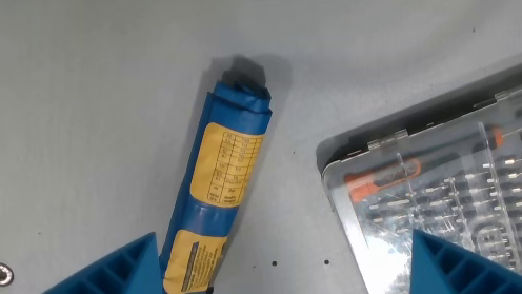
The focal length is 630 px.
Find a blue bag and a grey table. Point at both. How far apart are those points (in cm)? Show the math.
Blue bag: at (215, 180), depth ~ 37.9 cm
Grey table: at (76, 106), depth ~ 39.0 cm
Difference in the image plane ~ 9.7 cm
Depth difference = 39.0 - 37.9 = 1.1 cm
Straight-line distance = sqrt(difference in the image plane**2 + depth difference**2) = sqrt(9.7**2 + 1.1**2) = 9.8 cm
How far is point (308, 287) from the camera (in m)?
0.448
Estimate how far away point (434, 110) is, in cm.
39.4
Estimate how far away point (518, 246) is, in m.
0.415
